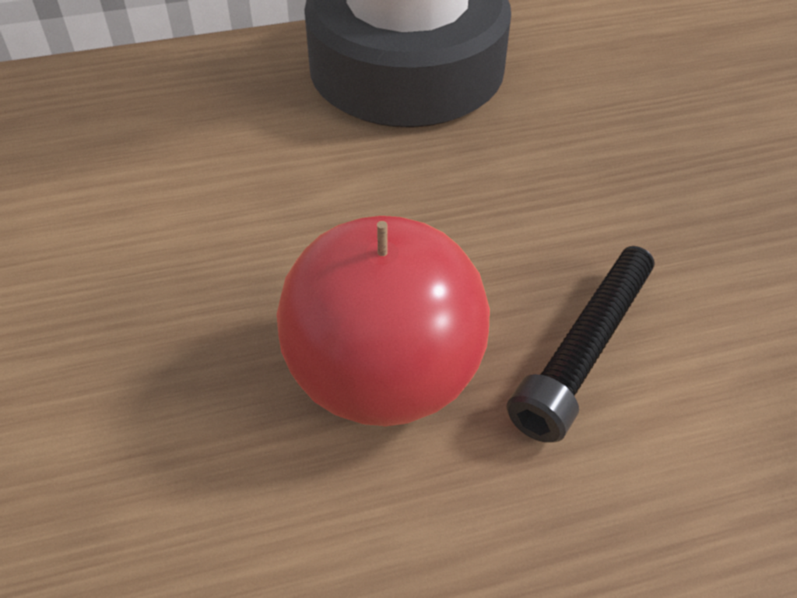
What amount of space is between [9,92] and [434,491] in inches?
9.99

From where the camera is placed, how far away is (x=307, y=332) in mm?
210

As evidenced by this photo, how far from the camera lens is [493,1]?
32.9cm

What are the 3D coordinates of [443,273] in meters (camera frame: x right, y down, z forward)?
(0.012, -0.007, 0.212)

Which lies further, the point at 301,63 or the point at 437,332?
the point at 301,63

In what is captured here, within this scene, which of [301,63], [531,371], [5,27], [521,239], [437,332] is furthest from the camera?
[5,27]

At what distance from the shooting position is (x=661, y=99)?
34.6 cm

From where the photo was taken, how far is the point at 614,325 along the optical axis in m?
0.251

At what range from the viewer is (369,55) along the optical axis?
308 millimetres

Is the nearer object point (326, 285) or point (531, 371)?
point (326, 285)

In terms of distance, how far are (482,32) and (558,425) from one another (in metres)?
0.164

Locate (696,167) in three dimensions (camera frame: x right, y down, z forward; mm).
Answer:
(115, -51, 318)

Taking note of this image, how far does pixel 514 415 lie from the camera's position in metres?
0.235

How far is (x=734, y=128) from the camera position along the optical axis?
0.333m

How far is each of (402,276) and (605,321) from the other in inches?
3.01

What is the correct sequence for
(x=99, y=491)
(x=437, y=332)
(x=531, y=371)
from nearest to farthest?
1. (x=437, y=332)
2. (x=99, y=491)
3. (x=531, y=371)

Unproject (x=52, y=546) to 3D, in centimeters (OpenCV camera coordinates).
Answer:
(-9.2, 6.5, 21.8)

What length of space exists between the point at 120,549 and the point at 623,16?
31.8 cm

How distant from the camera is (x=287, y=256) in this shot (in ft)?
0.938

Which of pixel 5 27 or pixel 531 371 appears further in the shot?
pixel 5 27

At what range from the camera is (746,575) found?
0.699 ft

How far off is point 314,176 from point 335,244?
103 mm

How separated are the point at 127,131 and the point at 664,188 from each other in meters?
0.212
